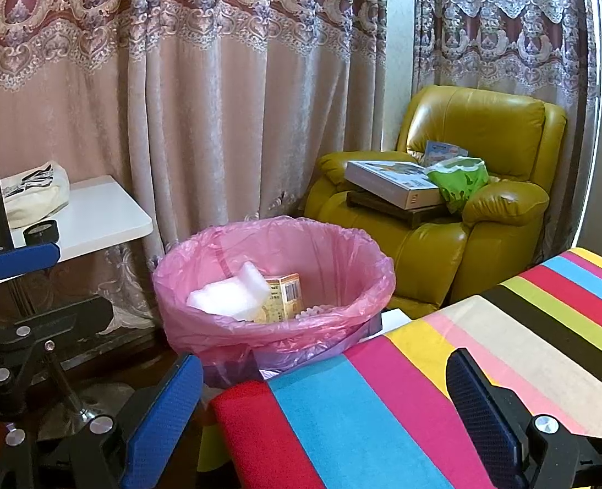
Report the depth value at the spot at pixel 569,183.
1293 millimetres.
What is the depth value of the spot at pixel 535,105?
1200 millimetres.
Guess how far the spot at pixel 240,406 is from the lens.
216 millimetres.
